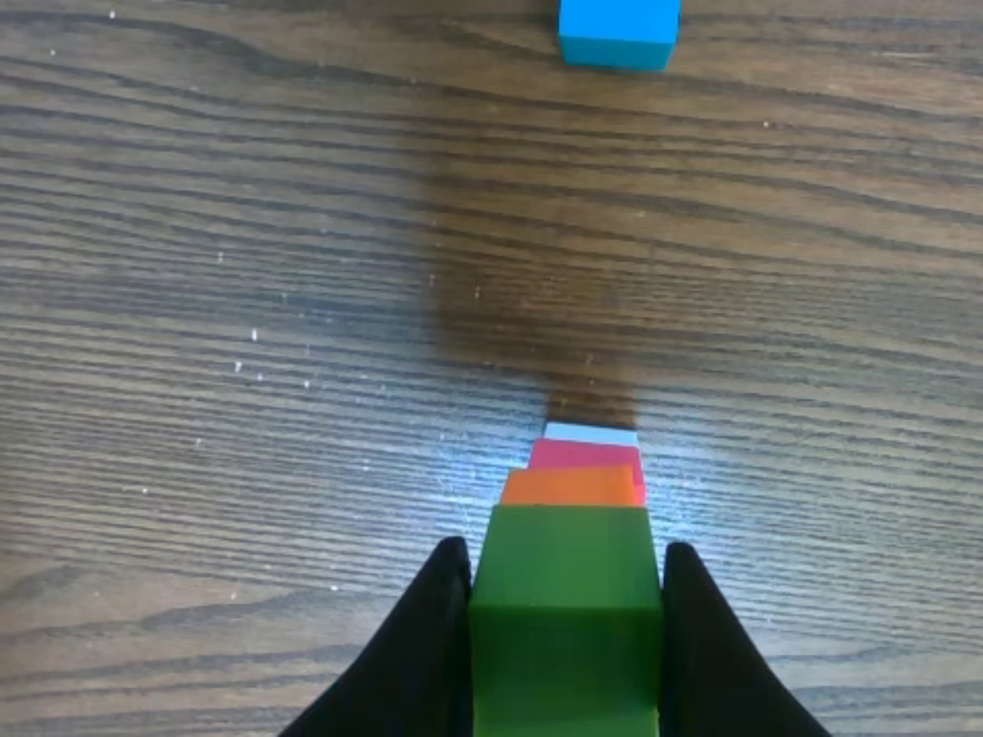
In a NumPy image array indexed as img[row, col] with row 0 at the top, is the row index of the blue cube @ 619,31 larger than that of the orange cube @ 572,486?
Answer:
No.
Does reaching the blue cube @ 619,31 with the camera take a longer move than reaching the green cube @ 564,617?
Answer:
Yes.
Would the green cube @ 564,617 need a longer hook than the blue cube @ 619,31 to pull it in to the camera?
Answer:
No.
